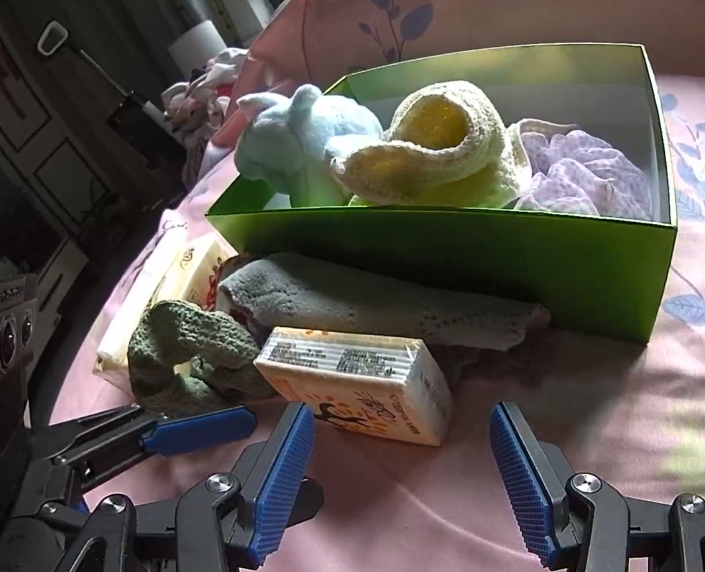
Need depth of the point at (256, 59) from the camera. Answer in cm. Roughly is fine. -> 56 cm
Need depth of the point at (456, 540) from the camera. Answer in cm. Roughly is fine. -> 12 cm
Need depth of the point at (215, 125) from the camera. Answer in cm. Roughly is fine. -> 63 cm
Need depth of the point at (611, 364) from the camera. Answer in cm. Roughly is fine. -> 14 cm
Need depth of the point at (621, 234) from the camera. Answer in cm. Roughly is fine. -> 10 cm
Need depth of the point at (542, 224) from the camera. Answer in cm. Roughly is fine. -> 12 cm
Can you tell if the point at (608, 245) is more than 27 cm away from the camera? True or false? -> false
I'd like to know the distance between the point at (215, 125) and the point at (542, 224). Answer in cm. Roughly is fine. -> 66 cm
